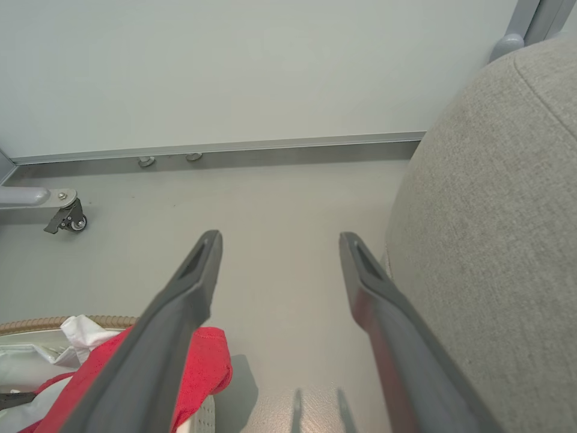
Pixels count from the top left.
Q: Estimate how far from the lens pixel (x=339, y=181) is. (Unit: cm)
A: 57.5 centimeters
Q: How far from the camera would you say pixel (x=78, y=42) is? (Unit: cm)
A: 41.8 centimeters
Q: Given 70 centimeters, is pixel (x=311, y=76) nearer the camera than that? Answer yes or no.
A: yes
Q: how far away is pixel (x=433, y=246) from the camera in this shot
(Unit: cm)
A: 21.4 centimeters
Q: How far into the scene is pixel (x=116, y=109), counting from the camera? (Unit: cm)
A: 50.7 centimeters
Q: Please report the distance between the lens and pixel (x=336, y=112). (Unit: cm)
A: 51.1 centimeters
